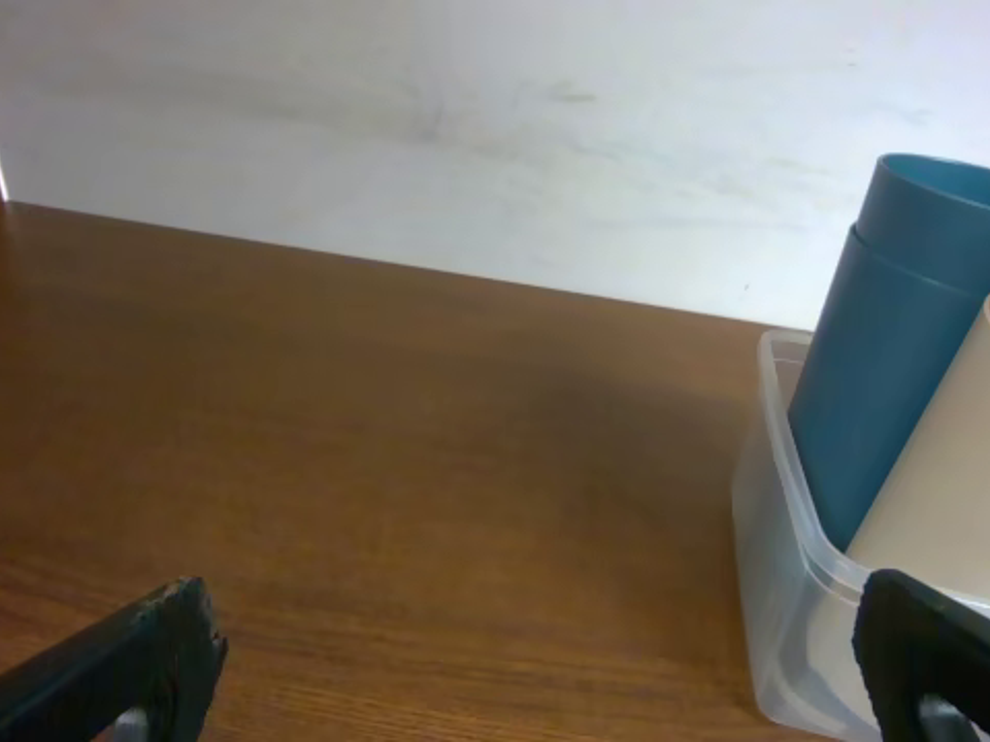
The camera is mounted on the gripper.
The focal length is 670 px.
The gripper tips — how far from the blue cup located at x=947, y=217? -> 8.3 inches
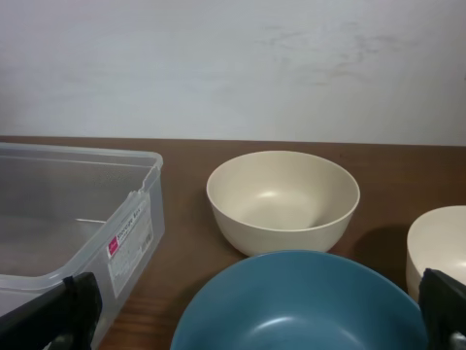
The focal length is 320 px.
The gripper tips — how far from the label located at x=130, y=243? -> 8.7 inches
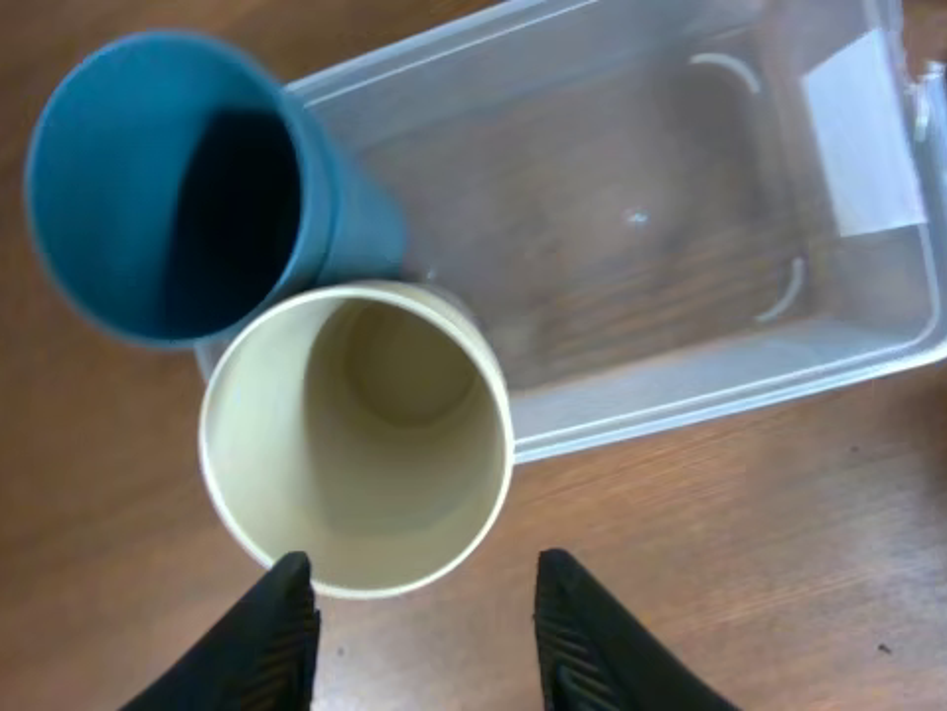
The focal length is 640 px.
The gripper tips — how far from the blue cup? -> 8.6 inches
